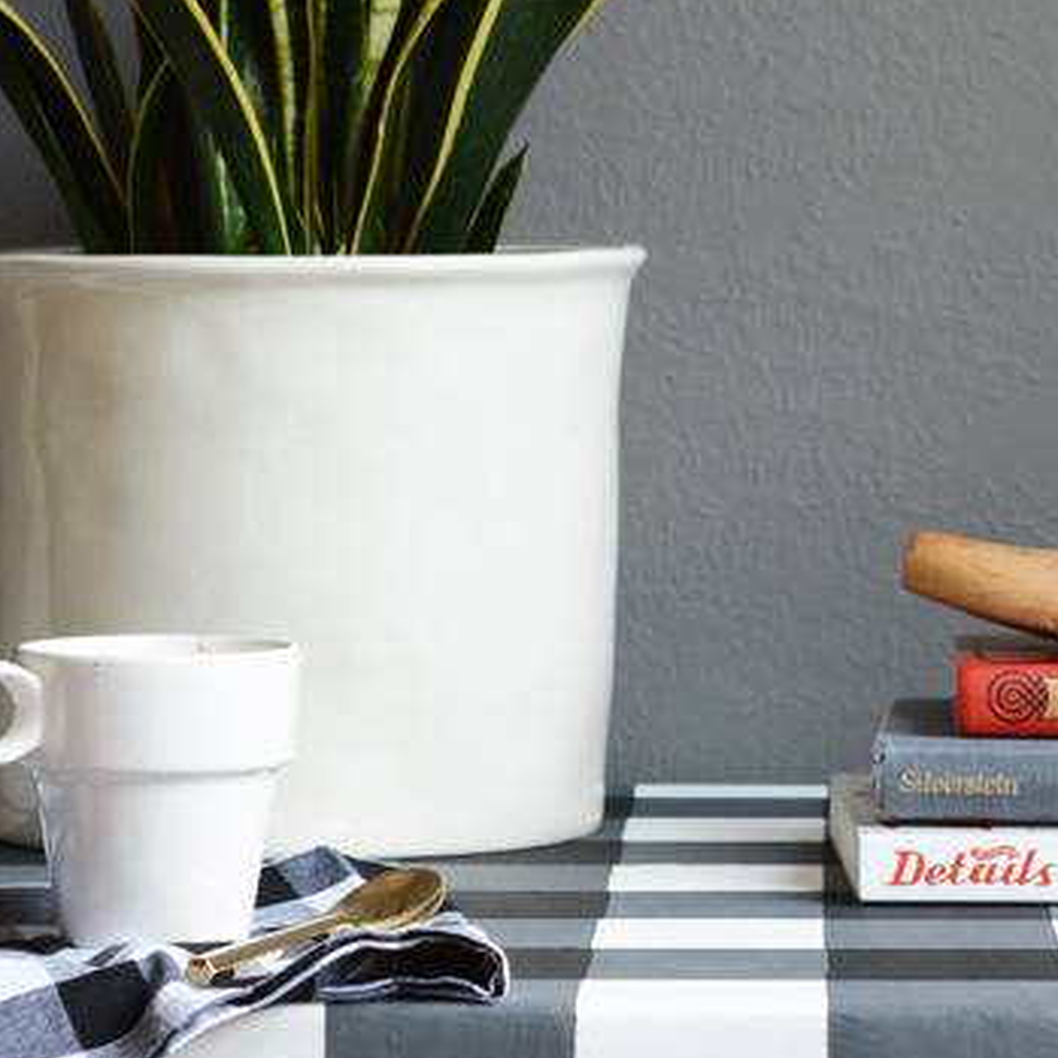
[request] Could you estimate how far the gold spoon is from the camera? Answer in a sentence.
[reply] It's about 1.37 m away.
